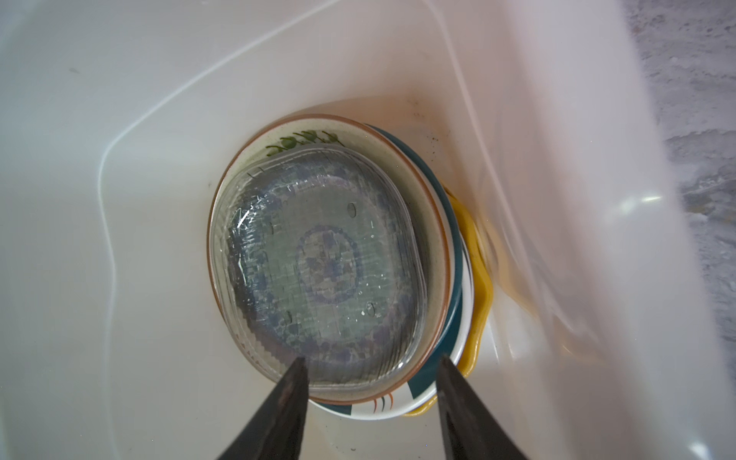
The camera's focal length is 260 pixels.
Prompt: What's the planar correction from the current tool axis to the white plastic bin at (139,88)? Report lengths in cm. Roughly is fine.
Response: Left by 10 centimeters, up by 9 centimeters

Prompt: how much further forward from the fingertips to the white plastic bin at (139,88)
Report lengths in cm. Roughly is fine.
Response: Approximately 7 centimeters

